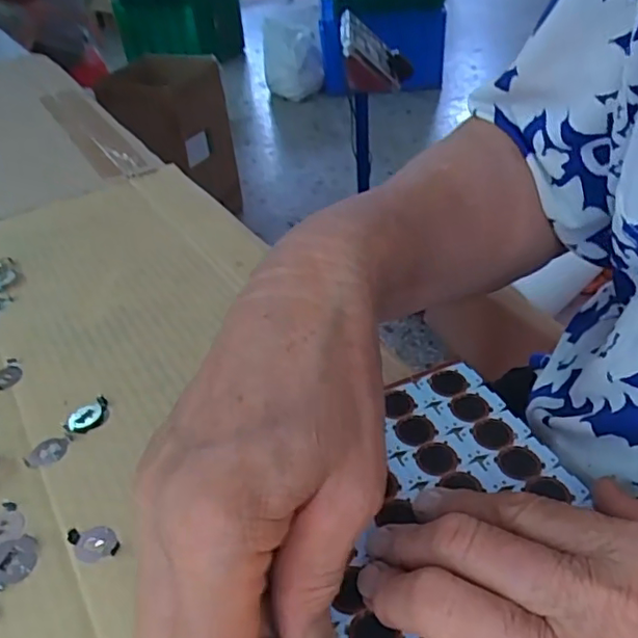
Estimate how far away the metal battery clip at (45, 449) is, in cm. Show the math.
Endpoints: (23, 460), (72, 439)
Actual size ≈ 2.5 cm
Size in pixels = √((72 − 23)² + (460 − 439)²) = 53 px
Focal length ≈ 610 px
Distance from the camera = focal length × actual size / size in pixels = 610 × 2.5 / 53 = 28.8 cm
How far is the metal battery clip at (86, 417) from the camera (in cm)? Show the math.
Endpoints: (64, 428), (108, 402)
Actual size ≈ 2.6 cm
Size in pixels = √((108 − 64)² + (428 − 402)²) = 51 px
Distance from the camera = focal length × actual size / size in pixels = 610 × 2.6 / 51 = 31.1 cm
